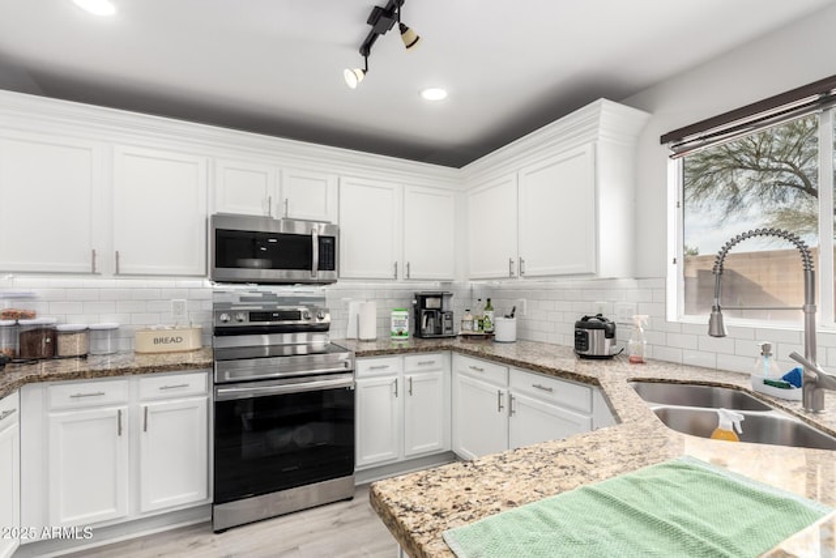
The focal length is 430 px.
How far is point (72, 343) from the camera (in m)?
2.412
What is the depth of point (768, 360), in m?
1.671
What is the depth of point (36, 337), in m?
2.316
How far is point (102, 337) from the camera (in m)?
2.643
